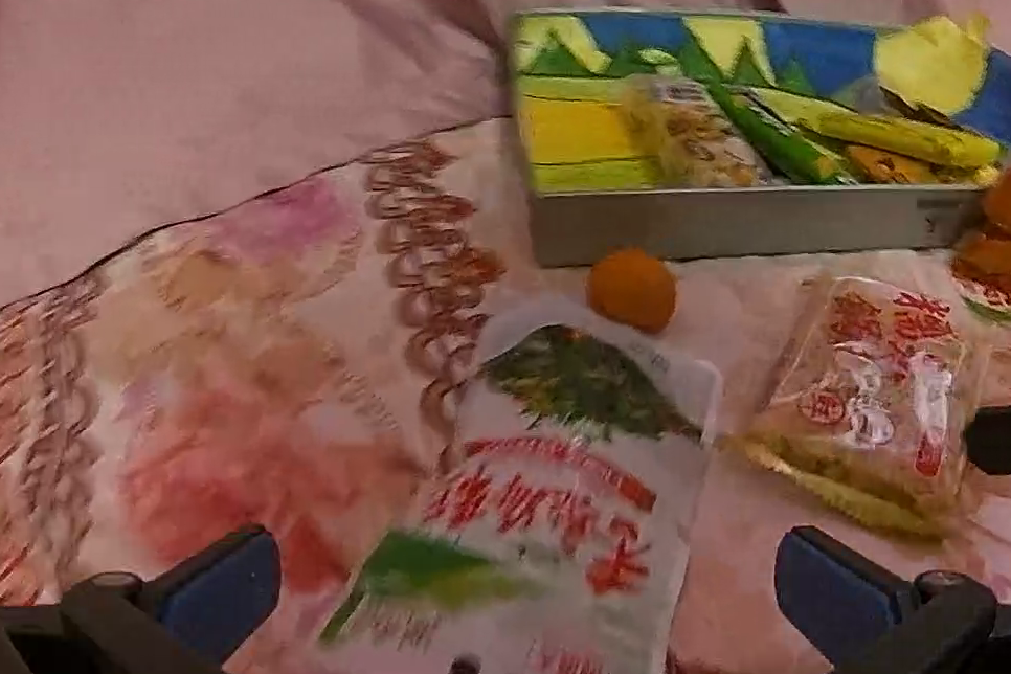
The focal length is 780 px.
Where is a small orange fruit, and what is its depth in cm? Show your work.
Position in the image: (630, 286)
Opposite edges: (589, 271), (675, 302)
Span in the image = √((675 − 589)² + (302 − 271)²) = 91 px
Physical span ≈ 3.4 cm
Distance = focal length × physical span ÷ span in the image = 780 × 3.4 ÷ 91 = 29.1 cm
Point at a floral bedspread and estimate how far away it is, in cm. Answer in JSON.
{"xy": [270, 361], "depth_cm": 27.2}
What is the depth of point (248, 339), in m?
0.280
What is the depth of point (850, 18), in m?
0.527
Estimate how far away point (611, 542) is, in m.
0.211
